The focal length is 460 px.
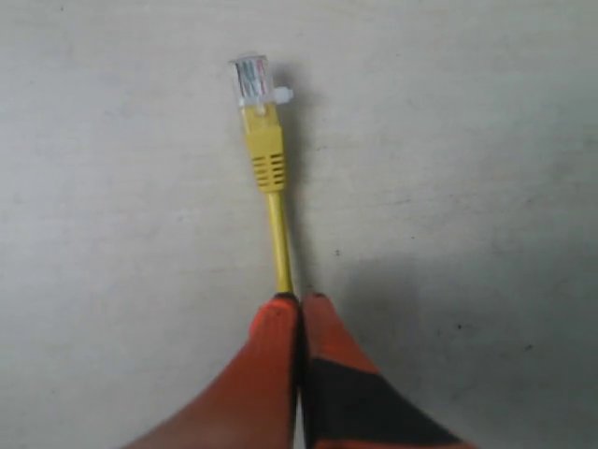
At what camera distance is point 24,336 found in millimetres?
140

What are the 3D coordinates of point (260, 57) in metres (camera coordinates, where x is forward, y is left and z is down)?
(0.127, 0.010, -0.040)

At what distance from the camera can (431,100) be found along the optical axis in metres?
0.147

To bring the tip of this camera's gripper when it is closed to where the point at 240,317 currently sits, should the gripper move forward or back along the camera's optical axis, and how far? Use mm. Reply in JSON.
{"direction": "forward", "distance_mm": 25}

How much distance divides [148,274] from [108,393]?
38 millimetres

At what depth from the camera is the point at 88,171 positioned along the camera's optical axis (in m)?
0.140

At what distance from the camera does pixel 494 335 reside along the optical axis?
151 millimetres

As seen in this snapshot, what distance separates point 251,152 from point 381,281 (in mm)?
59

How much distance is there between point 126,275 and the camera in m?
0.142

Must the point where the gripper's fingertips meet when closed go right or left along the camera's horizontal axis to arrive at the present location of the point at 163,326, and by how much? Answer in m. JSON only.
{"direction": "left", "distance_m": 0.043}

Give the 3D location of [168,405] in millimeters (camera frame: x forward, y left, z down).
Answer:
(144, 40, 63)

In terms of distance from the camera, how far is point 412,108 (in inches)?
5.77

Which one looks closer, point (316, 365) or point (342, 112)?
point (316, 365)

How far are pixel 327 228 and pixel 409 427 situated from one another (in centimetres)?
8.4

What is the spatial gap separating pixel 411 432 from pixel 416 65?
0.375 ft

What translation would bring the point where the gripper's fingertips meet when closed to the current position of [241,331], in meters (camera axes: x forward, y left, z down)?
(0.025, 0.019, 0.008)

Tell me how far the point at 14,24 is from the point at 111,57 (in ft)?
0.096

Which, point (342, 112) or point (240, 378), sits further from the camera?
point (342, 112)

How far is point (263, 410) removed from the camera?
0.067m

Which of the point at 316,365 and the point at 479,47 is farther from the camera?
the point at 479,47

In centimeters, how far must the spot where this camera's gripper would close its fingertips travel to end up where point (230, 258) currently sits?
3.6

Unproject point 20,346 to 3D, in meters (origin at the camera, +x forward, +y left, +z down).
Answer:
(0.140, 0.084, 0.043)

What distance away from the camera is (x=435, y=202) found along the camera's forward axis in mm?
148

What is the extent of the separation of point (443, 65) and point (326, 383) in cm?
11.0

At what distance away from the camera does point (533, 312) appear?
0.151 m
